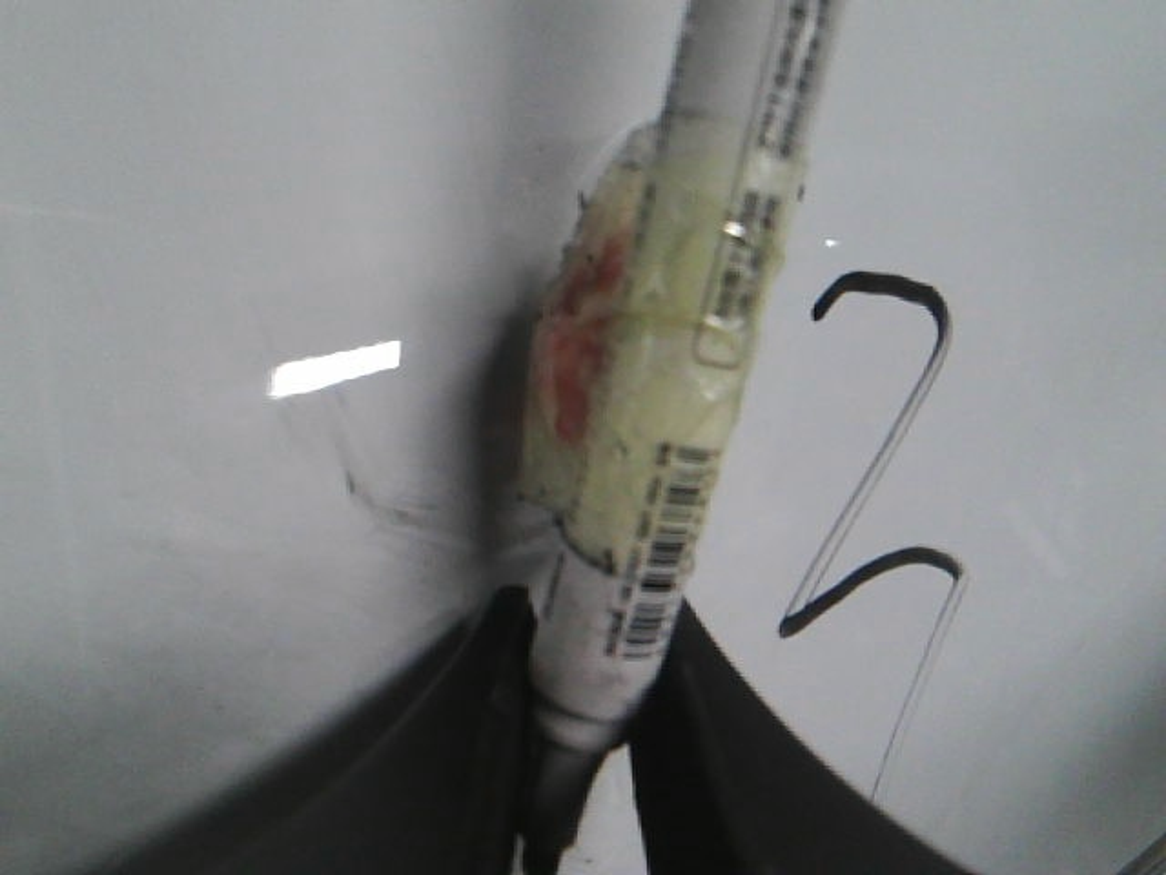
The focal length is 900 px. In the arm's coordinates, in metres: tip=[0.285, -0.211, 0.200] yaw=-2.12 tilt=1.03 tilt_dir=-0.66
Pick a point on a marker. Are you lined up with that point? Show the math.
Marker: pixel (664, 420)
Going straight down, the gripper lands at: (580, 656)
Offset right in the image ≈ -0.003 m
Offset up in the image ≈ 0.004 m
Image right, in the arm's axes = (cos(yaw), sin(yaw)) = (cos(-2.12), sin(-2.12)) = (-0.522, -0.853)
Image up, in the arm's axes = (-sin(yaw), cos(yaw)) = (0.853, -0.522)
Move = offset right · image right + offset up · image up = -0.003 · (-0.522, -0.853) + 0.004 · (0.853, -0.522) = (0.005, 0.000) m
New position = tip + move = (0.285, -0.211) + (0.005, 0.000) = (0.290, -0.211) m
Distance to move = √(0.005² + 0.000²) = 0.005 m
Lined up (within 0.02 m)? 0.005 < 0.02, so yes
